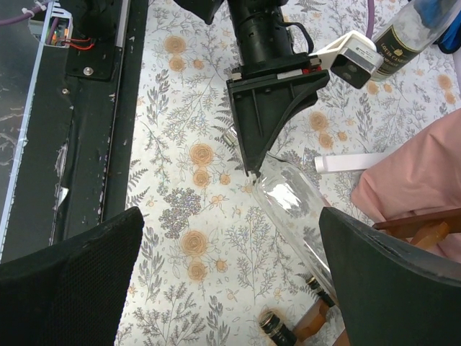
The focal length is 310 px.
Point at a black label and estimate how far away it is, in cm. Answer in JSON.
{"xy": [397, 54], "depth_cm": 57.6}
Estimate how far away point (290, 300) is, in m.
0.50
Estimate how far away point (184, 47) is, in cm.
57.7
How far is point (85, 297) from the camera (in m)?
0.09
